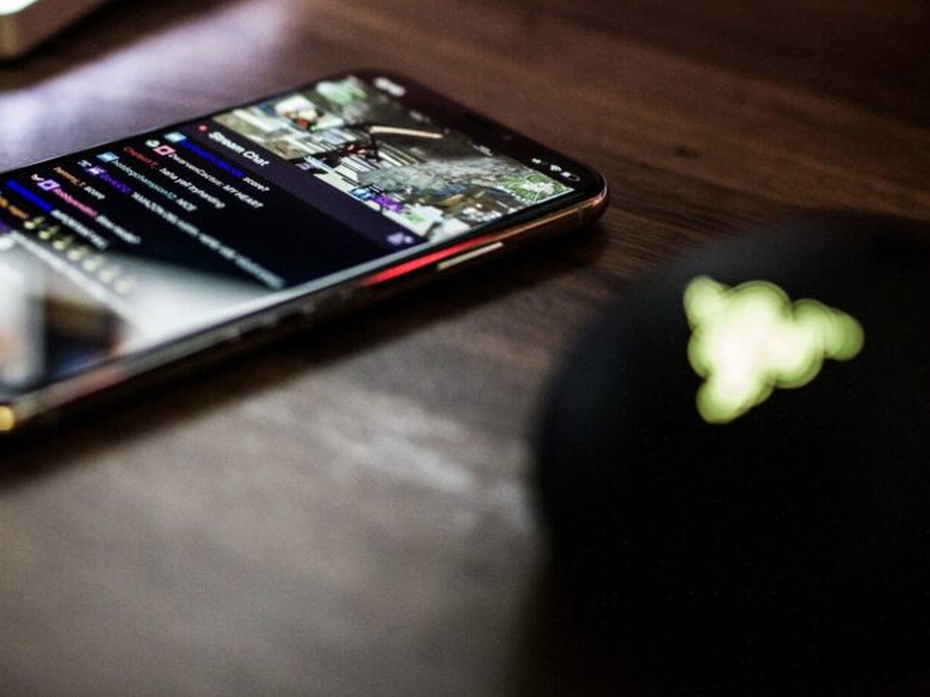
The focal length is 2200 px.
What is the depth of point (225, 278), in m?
0.407
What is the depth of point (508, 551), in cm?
36.4
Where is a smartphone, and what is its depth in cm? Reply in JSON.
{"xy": [177, 243], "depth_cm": 41.7}
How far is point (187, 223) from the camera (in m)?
0.424
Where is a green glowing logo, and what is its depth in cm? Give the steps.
Location: (759, 342)
Edges: (689, 354), (859, 328)
Size in pixels = √((859 - 689)² + (354 - 328)²) = 172 px
Physical size ≈ 2.8 cm
Distance = focal length · physical size / size in pixels = 2200 · 2.8 / 172 = 35.8 cm
